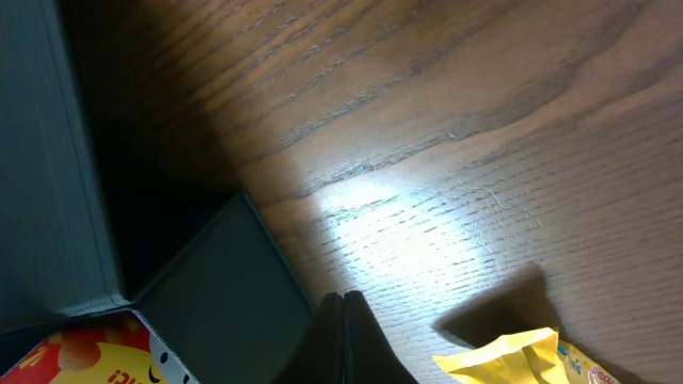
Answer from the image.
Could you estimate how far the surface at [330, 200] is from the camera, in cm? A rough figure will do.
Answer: 17 centimetres, roughly.
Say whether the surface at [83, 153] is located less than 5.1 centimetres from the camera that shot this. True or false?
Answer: false
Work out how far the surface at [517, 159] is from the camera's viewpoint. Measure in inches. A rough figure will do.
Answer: Maybe 6 inches.
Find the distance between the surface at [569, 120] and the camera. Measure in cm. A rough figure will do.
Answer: Somewhere near 13 centimetres.
